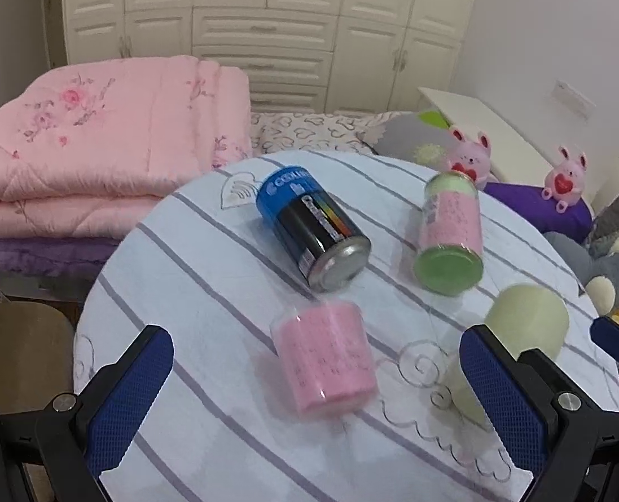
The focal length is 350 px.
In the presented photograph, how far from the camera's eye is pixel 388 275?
1.082 ft

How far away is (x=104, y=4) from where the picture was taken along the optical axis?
1.26 meters

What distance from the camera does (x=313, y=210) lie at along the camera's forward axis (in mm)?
290

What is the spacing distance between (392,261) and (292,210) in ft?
0.39

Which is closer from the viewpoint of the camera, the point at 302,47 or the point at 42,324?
the point at 42,324

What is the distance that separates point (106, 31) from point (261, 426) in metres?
2.04

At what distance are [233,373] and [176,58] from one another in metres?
1.39

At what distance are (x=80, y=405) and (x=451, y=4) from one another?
2178 mm

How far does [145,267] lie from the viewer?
0.30 meters

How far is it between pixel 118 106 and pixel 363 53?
4.552 feet

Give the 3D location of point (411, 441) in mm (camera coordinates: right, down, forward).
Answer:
(72, 139, 217)

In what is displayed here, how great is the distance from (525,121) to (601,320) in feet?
5.03

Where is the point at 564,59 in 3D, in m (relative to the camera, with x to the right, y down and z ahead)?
(1.049, -0.764, 0.973)

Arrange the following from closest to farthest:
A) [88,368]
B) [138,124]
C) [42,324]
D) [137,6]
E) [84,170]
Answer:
[88,368], [42,324], [84,170], [138,124], [137,6]

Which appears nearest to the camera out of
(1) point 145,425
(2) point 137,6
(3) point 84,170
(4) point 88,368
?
(1) point 145,425

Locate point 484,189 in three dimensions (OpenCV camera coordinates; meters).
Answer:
(0.412, -0.139, 0.735)

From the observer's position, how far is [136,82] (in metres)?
0.99

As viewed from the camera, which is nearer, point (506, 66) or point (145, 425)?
point (145, 425)

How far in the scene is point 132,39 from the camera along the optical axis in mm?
1446

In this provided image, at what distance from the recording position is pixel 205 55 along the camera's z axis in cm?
160.1

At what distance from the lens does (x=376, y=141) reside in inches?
51.83

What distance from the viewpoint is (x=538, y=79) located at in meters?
1.16

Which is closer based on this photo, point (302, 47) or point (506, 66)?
point (506, 66)
